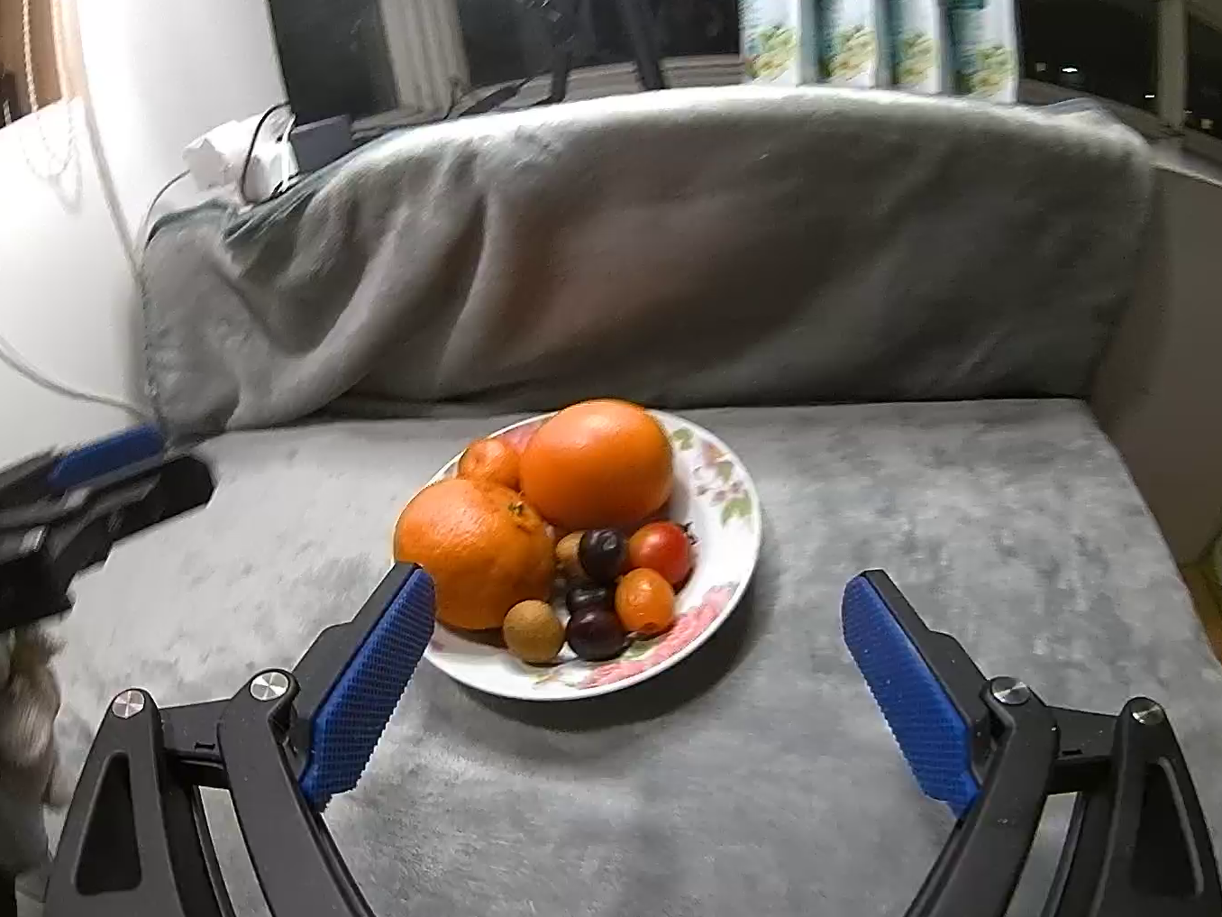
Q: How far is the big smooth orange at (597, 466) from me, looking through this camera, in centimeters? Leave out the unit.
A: 24.8
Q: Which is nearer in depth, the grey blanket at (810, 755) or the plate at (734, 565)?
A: grey blanket
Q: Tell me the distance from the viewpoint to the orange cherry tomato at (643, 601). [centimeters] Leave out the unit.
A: 21.2
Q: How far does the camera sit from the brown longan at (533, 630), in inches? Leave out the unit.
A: 8.0
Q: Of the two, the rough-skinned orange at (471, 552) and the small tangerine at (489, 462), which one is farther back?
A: small tangerine
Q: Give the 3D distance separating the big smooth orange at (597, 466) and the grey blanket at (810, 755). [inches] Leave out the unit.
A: 6.0
